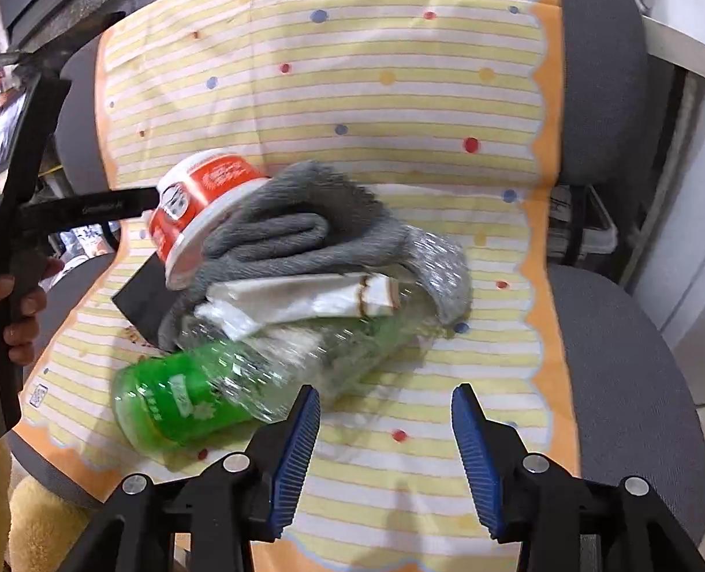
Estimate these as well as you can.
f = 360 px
(1) How far into the scene is the point at (477, 37), counting from the camera, in inches?
Solution: approx. 9.9 inches
(2) grey office chair visible? Return a boolean.
Solution: true
(3) From the camera's point of view, which is nearer: the green label or the point at (413, 186)?
Solution: the green label
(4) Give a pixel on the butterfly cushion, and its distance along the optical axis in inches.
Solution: This photo doesn't show any butterfly cushion.
